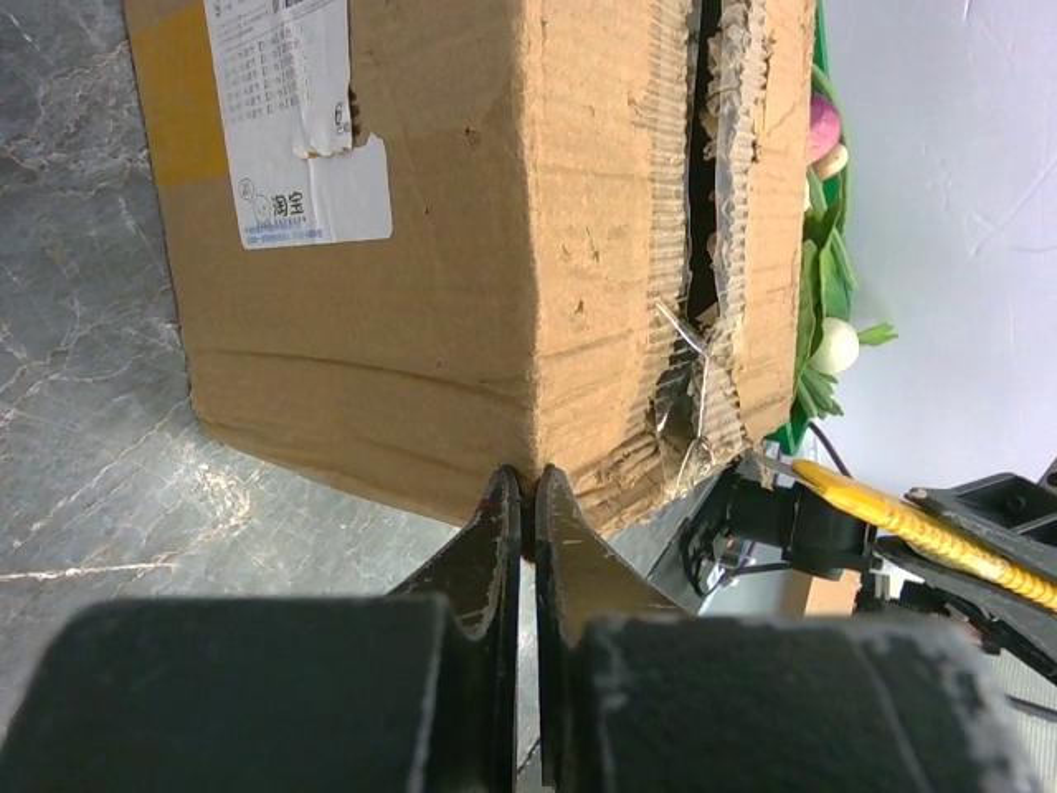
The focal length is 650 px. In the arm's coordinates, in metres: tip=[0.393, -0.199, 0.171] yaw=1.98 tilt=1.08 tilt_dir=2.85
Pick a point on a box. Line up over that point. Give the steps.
Box: pixel (426, 238)
Where the gripper would land: (216, 417)
Error right in the image: about -0.016 m (as if seen from straight overhead; perspective puts the point's pixel right of the landing spot)
Error up in the image: about 0.055 m
Image right, in the arm's axes = (cos(yaw), sin(yaw)) = (cos(1.98), sin(1.98)) = (-0.398, 0.917)
Image up, in the arm's axes = (-sin(yaw), cos(yaw)) = (-0.917, -0.398)
Move = error right * image right + error up * image up = -0.016 * (-0.398, 0.917) + 0.055 * (-0.917, -0.398) = (-0.044, -0.037) m
Target = tip + move = (0.393, -0.199) + (-0.044, -0.037) = (0.349, -0.236) m
Length of the move = sqrt((-0.044)^2 + (-0.037)^2) = 0.057 m
Already lined up (within 0.02 m)? 0.057 >= 0.02, so no
